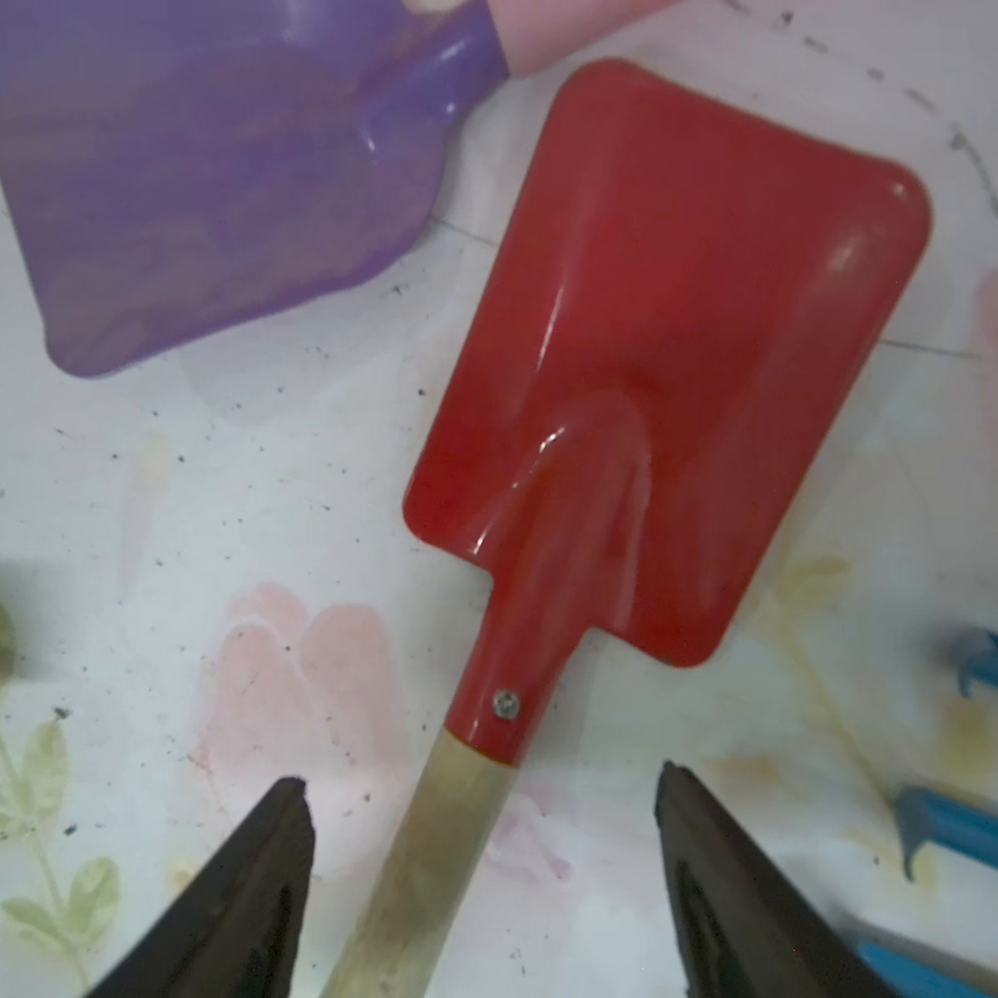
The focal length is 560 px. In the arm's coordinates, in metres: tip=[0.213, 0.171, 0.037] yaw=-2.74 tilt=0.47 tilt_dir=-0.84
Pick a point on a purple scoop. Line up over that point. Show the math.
Purple scoop: at (215, 182)
Where the gripper would land: (487, 784)
Gap right in the picture: about -0.059 m
Gap up in the picture: about 0.109 m
Picture right, in the arm's axes = (cos(yaw), sin(yaw)) = (cos(-2.74), sin(-2.74)) = (-0.920, -0.391)
Picture up, in the arm's axes = (-sin(yaw), cos(yaw)) = (0.391, -0.920)
Move = gap right * picture right + gap up * picture up = -0.059 * (-0.920, -0.391) + 0.109 * (0.391, -0.920) = (0.097, -0.077) m
Goal = tip + move = (0.213, 0.171) + (0.097, -0.077) = (0.310, 0.094) m
Distance to move = sqrt(0.097^2 + (-0.077)^2) = 0.124 m
Lined up before the move (within 0.02 m)? 0.124 >= 0.02, so no
